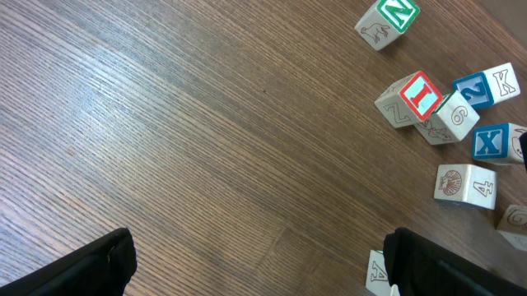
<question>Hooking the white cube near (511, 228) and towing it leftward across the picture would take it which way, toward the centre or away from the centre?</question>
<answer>Toward the centre</answer>
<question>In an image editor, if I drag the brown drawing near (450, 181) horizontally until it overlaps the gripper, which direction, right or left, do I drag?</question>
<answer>Left</answer>
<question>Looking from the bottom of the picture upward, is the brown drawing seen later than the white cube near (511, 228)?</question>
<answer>Yes</answer>
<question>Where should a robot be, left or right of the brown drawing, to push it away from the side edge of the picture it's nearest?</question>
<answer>Right</answer>
